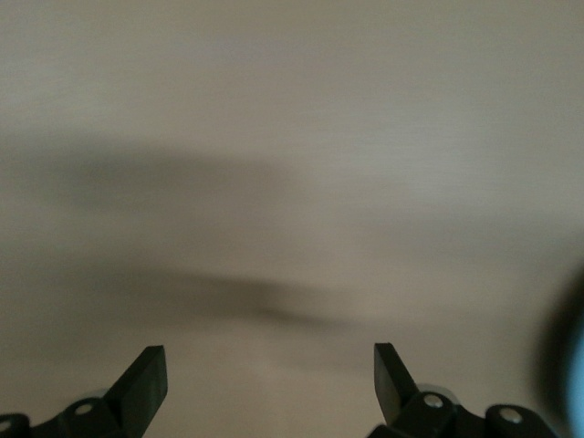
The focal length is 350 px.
Out of point (137, 411) and point (415, 31), the one further from the camera is point (415, 31).
Point (568, 108) and point (490, 88) are 5 centimeters apart.
The depth of point (568, 108) is 22 centimeters.
The estimated depth of point (254, 290) from the camera is 22 centimeters.
Measured from the camera, point (264, 172) is 21 centimeters away.
